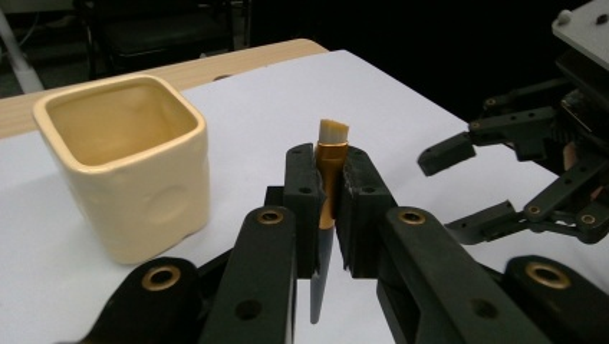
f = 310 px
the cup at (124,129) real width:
3.4 inches.
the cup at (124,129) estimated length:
5.1 inches.
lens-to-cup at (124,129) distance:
9.5 inches.
